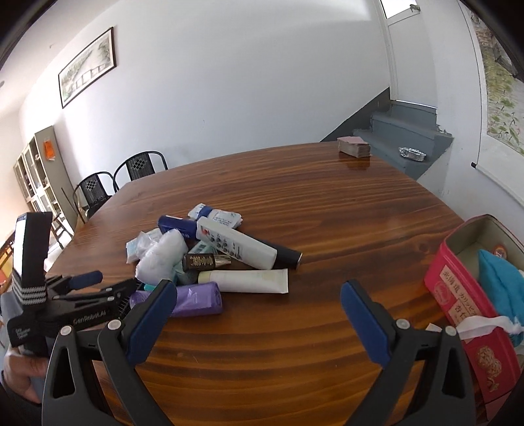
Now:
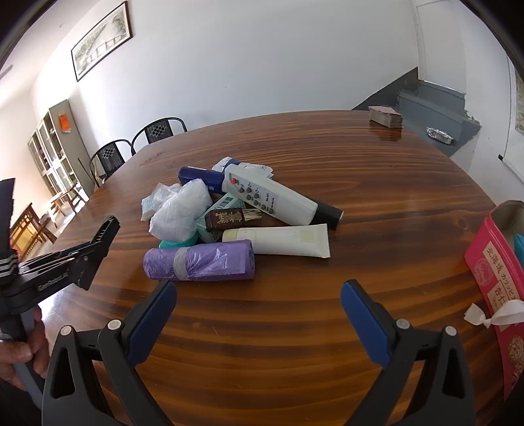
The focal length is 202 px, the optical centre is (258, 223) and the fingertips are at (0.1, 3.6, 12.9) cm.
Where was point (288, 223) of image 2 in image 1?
[253, 267]
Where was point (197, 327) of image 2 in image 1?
[181, 356]
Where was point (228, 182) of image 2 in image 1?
[201, 233]
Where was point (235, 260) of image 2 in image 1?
[204, 297]
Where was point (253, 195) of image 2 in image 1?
[222, 244]
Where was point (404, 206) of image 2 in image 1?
[365, 240]
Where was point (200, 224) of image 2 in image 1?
[178, 270]
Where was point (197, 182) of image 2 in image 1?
[174, 232]
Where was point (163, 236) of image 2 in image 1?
[147, 280]
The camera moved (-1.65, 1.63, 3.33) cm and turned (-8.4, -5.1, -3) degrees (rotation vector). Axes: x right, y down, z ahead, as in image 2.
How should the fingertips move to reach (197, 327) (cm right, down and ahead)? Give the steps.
In image 1: (181, 356)
Lens distortion: too large to triangulate
Depth ≈ 14.8 cm
Right of the camera ≈ -5.0 cm
Down from the camera ≈ 8.7 cm
From the fingertips = (right, down, depth) − fingertips = (-5.0, 8.7, 14.8) − (0.1, 3.6, 12.9) = (-5.1, 5.1, 1.9) cm
Is that point where the fingertips would close? no
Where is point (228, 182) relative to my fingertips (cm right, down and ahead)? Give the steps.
In image 1: (201, 233)
Lens distortion: small
With the camera's turn undone = (201, 233) rotated by (8.4, 5.1, 3) degrees = (220, 201)
Shift in y = 201 − 182 = 19 px
Pixels from centre = 201 − 223 = -22 px
Depth = (focal length × move down − pixels from centre × move ahead) ÷ shift = (202 × 1.63 − (-22) × 3.33) ÷ 19 = (329.26 − (-73.26)) ÷ 19 = 402.52 ÷ 19 = 21.2 cm
Right of the camera = (x − centre x) × depth ÷ focal length = (228 − 258) × 21.2 ÷ 202 = -3.1 cm
Down from the camera = (y − centre y) × depth ÷ focal length = (182 − 223) × 21.2 ÷ 202 = -4.3 cm
From the fingertips = (right, down, depth) − fingertips = (-3.1, -4.3, 21.2) − (0.1, 3.6, 12.9) = (-3.2, -7.9, 8.3) cm
Is that point where the fingertips would close? no
